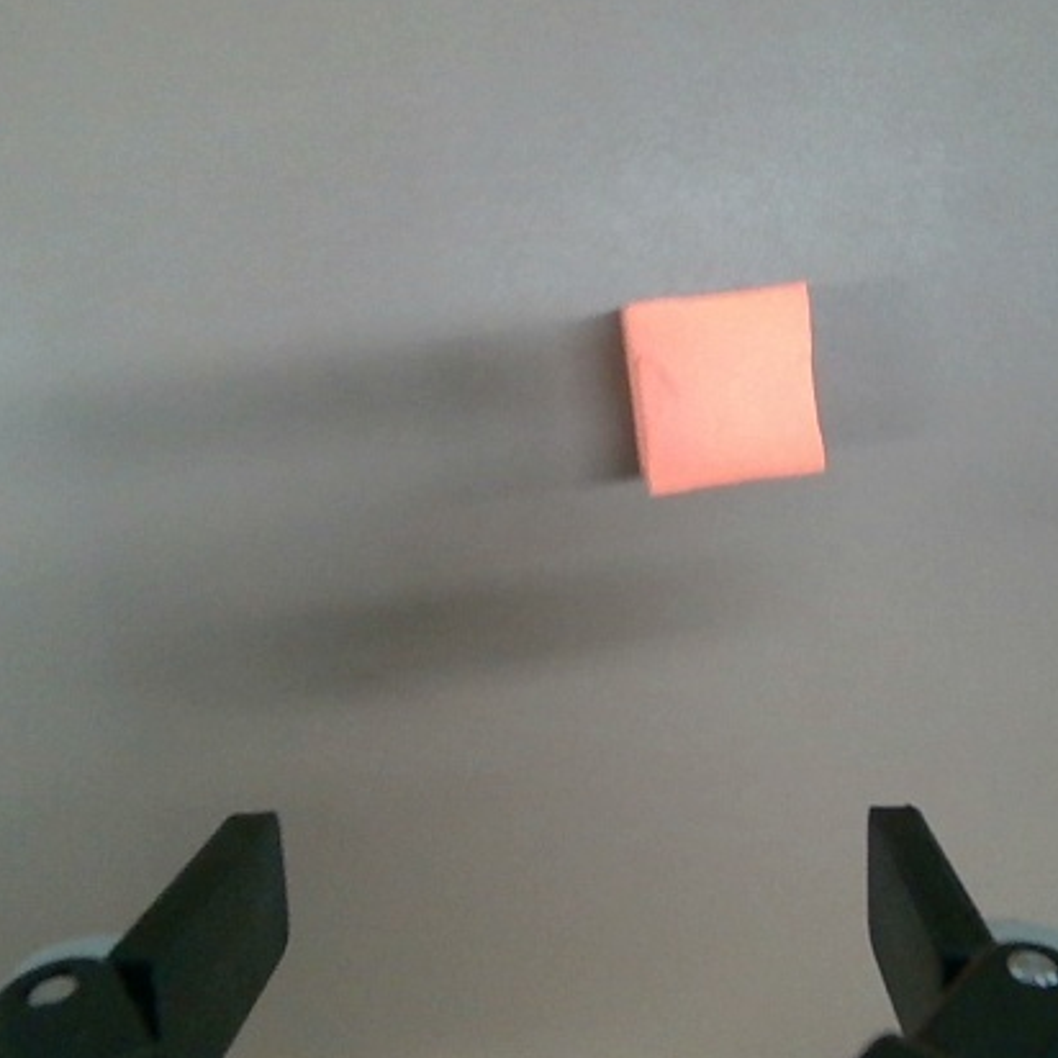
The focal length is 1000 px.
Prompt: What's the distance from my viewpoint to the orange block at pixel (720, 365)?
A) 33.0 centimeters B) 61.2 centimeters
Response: A

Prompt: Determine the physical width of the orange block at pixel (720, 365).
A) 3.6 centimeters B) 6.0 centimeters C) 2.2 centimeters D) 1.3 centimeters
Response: B

